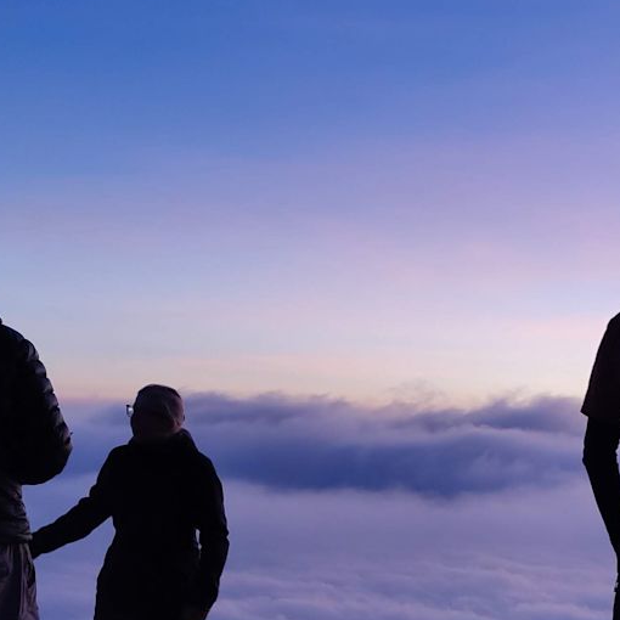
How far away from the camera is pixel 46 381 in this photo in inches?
182

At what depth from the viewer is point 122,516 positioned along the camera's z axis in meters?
6.41

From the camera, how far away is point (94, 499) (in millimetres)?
6420

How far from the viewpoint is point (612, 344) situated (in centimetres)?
415

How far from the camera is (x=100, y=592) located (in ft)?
21.2

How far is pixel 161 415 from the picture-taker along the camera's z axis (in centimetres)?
646

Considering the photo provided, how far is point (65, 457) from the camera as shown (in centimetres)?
460
